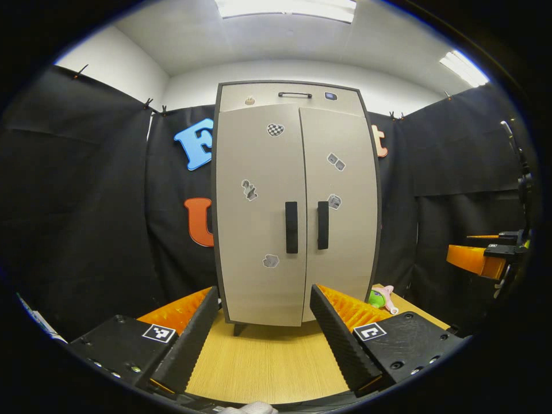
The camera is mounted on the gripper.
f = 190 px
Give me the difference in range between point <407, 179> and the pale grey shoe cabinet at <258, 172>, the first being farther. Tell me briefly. Roughly 527 mm farther from the camera.
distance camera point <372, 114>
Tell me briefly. 1005 mm, roughly.
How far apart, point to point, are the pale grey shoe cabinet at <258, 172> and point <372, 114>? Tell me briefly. They're about 1110 mm apart.
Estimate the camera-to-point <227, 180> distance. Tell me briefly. That's 457 mm.
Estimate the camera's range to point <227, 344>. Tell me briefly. Its depth is about 457 mm.
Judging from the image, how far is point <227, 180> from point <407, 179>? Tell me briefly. It comes to 1128 mm.
